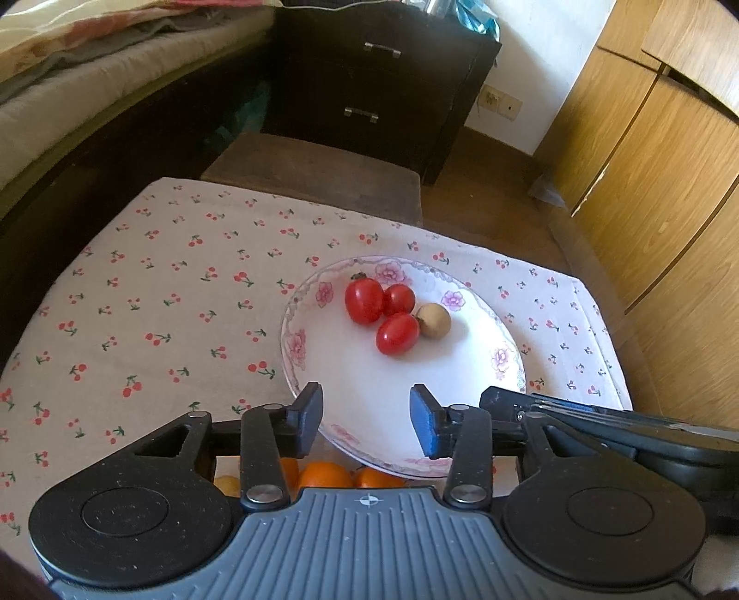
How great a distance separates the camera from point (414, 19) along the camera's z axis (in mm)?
599

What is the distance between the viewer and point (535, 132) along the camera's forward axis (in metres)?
1.139

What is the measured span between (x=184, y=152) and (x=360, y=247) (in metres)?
0.372

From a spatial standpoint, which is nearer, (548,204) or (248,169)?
(248,169)

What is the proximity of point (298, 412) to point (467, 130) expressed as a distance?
1.337 m

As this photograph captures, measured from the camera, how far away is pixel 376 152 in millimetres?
902

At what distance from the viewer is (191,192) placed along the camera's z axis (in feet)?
1.067

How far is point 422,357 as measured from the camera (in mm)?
265

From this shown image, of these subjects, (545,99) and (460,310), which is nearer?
(460,310)

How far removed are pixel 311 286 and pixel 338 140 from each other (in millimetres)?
777

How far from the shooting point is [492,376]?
259mm

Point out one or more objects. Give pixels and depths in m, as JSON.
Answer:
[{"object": "dark wooden stool", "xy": [323, 170], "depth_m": 0.416}, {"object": "cherry-print cloth", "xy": [161, 300], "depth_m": 0.233}, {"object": "dark drawer cabinet", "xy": [379, 83], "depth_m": 0.741}, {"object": "white floral plate", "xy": [462, 369], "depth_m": 0.267}]

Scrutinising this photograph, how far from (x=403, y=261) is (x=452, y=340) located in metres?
0.079

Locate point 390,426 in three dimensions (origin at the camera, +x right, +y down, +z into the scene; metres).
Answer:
(0.015, 0.076, 0.221)

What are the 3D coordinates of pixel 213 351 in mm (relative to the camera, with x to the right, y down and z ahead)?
(-108, 27, 223)

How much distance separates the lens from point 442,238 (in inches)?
14.66

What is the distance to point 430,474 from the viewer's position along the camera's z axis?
0.579ft

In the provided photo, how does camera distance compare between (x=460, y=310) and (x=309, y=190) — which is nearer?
(x=460, y=310)
